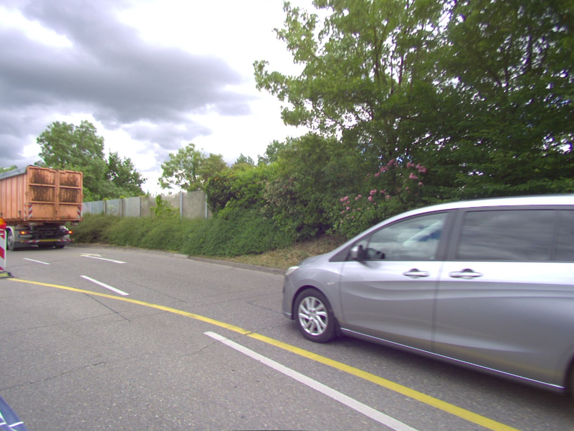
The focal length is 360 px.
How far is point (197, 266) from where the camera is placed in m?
11.6

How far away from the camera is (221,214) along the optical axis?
1350 cm

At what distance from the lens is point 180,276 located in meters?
9.62

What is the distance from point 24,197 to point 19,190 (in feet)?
2.41

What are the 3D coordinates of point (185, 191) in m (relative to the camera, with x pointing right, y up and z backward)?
(-5.22, 1.21, -18.13)

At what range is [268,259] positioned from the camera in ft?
36.0

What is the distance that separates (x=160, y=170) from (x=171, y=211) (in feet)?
6.85

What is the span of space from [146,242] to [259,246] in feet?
21.8

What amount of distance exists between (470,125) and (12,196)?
754 inches

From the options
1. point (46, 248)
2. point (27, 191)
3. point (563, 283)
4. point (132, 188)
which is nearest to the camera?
point (563, 283)

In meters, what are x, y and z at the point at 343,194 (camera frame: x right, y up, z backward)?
(1.54, 0.56, -9.89)

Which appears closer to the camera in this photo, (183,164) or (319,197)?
(319,197)

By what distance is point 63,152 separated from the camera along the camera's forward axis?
1603 inches

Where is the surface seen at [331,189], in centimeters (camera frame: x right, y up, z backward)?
(125, 72, -1025)

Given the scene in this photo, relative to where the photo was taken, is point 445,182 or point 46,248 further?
point 46,248

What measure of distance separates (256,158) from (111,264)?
33385mm

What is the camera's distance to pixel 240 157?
40.1 m

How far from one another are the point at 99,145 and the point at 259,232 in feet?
139

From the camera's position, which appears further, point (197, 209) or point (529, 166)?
point (197, 209)

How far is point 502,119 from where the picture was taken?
8.21 meters

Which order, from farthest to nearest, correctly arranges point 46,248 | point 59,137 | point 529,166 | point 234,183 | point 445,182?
point 59,137
point 46,248
point 234,183
point 445,182
point 529,166

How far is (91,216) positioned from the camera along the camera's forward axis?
21529 mm

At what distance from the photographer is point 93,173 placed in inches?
1680
